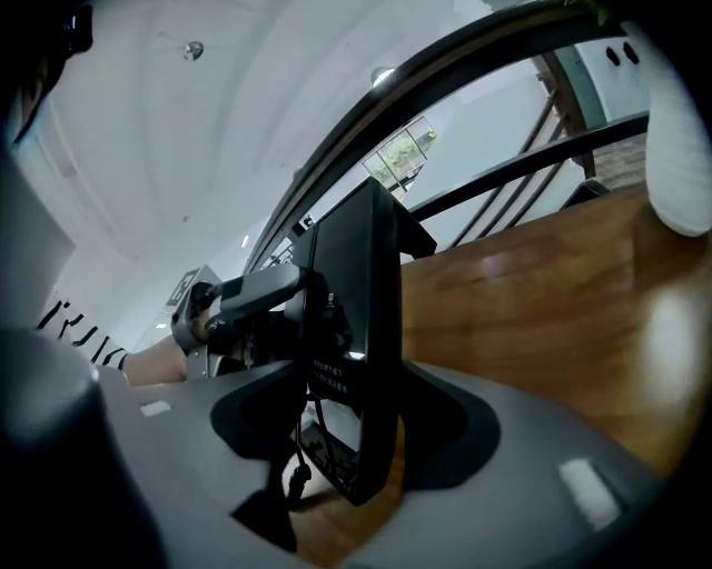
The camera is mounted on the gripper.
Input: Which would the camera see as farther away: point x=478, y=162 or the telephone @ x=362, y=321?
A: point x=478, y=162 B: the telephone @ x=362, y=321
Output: A
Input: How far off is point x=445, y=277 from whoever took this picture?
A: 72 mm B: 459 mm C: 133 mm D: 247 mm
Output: D
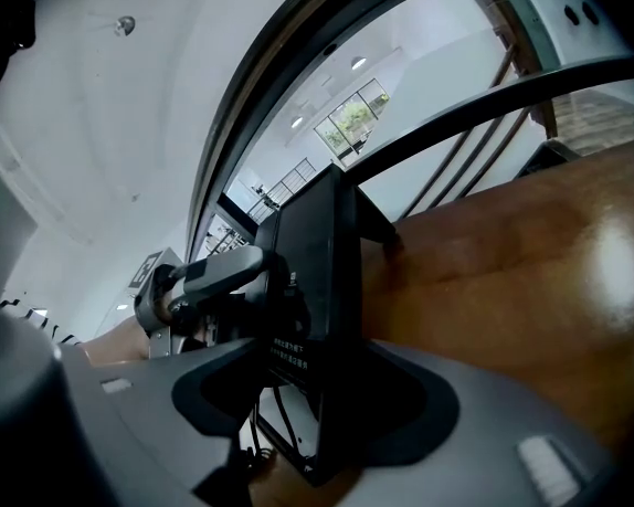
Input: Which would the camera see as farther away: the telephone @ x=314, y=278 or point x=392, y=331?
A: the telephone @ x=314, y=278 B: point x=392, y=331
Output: B
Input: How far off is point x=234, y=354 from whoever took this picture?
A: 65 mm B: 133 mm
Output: A
